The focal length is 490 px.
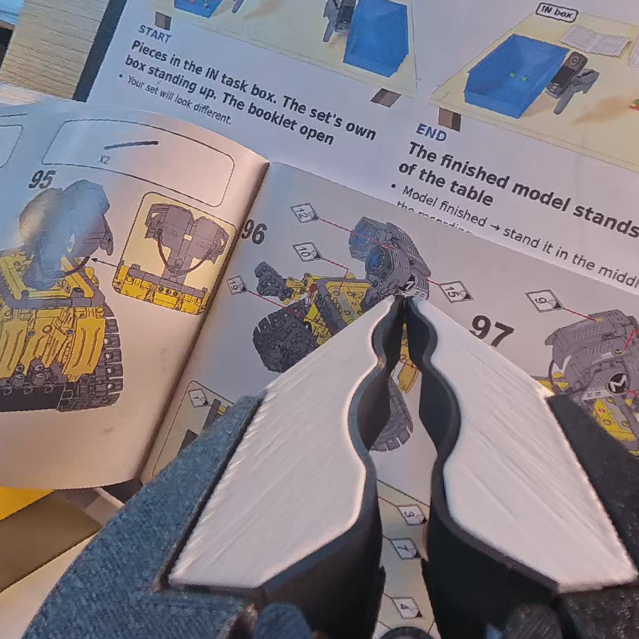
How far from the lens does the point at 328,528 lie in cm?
6.9

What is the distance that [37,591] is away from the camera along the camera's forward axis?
0.321 metres

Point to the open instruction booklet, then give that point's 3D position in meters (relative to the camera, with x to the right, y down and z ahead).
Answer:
(81, 283), at (-0.071, -0.010, 0.172)

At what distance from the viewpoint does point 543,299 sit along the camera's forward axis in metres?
0.134

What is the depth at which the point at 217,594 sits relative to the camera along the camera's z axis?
0.209ft

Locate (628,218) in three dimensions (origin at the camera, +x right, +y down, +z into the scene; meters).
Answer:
(0.089, -0.029, 0.128)

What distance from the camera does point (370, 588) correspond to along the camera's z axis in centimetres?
14.3

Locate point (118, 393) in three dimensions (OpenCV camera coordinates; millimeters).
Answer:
(-63, 26, 176)

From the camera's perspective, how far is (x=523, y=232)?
0.141 metres

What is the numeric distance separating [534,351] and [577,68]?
0.290 ft

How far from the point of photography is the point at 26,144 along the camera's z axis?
0.688ft

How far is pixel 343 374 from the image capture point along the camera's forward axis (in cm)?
10.1
